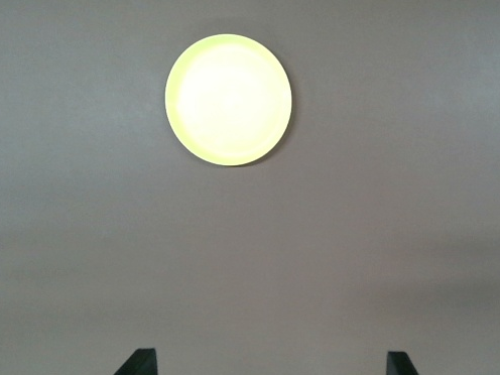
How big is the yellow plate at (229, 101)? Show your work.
Real size: about 18.5 cm
Edge pixels: (228, 34), (228, 164)
Size in the image = 164 - 34 = 130 px
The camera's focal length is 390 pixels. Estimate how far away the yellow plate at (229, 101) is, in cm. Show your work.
Distance from the camera = focal length * real size / size in the image = 390 * 18.5 / 130 = 55.5 cm
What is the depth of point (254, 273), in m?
0.629
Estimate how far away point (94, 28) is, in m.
0.569
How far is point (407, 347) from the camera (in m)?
0.644
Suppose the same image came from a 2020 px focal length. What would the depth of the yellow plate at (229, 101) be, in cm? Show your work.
Distance from the camera = focal length * real size / size in the image = 2020 * 18.5 / 130 = 287.5 cm
